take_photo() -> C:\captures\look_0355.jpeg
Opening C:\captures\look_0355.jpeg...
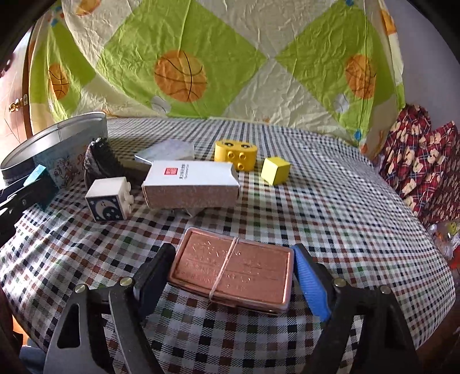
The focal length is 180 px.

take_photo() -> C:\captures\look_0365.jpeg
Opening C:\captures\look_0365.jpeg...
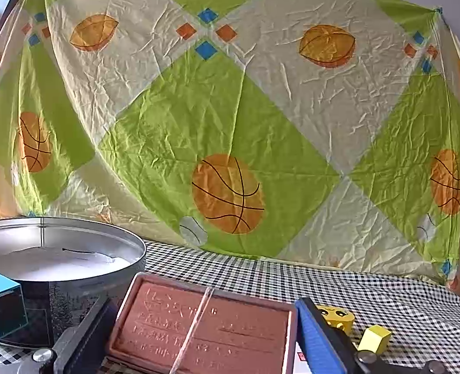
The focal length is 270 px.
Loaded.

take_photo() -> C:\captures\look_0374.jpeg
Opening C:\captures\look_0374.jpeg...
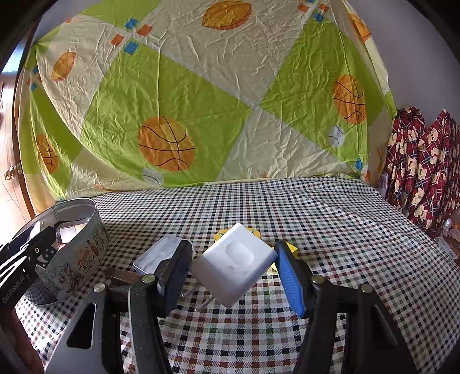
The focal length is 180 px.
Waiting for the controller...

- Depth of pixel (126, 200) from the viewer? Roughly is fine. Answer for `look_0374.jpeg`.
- About 17 inches.
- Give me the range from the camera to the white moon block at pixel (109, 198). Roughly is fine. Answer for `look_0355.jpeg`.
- About 5 inches.
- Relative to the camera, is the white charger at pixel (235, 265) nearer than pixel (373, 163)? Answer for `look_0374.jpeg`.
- Yes
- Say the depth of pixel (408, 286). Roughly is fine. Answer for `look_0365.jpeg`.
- That's 18 inches.
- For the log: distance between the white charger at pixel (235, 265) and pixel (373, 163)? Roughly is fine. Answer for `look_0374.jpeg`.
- ~25 inches
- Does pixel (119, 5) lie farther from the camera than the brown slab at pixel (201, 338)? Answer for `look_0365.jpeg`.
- Yes
